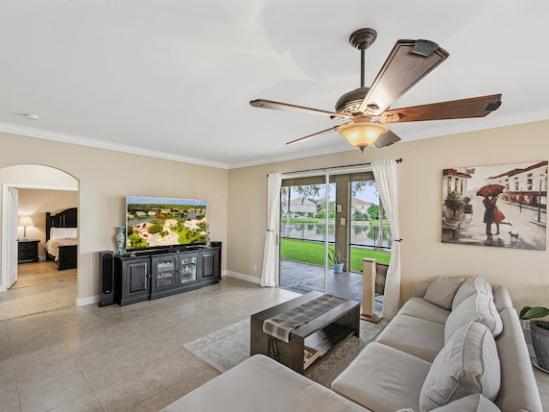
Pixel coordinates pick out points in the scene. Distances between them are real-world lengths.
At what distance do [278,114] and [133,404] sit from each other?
10.2 feet

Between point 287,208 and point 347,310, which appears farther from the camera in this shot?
point 287,208

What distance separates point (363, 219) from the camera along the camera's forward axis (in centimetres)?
451

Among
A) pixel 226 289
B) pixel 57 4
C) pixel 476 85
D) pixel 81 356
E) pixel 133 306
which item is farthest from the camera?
pixel 226 289

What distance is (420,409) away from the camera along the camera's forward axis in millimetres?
1445

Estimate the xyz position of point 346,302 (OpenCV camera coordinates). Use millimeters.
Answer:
(912, 1205, 3341)

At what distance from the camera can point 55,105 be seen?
2969mm

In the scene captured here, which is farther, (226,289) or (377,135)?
(226,289)

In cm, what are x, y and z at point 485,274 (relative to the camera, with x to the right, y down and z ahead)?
(261, 84, 327)

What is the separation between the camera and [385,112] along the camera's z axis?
1.72 m

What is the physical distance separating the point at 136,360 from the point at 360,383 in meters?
2.33

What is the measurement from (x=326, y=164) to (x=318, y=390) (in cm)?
379

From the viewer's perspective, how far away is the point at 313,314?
2.92m

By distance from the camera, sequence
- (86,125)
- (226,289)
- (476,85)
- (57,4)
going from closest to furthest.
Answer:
(57,4), (476,85), (86,125), (226,289)

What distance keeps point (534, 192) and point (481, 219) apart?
0.57 m

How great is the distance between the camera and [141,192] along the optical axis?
5.12 m

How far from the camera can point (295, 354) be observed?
8.12 ft

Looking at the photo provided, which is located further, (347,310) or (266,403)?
(347,310)

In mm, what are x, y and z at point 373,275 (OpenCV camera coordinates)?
(1491, 1035, 3981)

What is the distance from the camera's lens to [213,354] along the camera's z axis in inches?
117

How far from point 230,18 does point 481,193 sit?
3.44 metres

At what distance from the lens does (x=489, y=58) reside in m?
1.95

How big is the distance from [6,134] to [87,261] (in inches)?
84.0
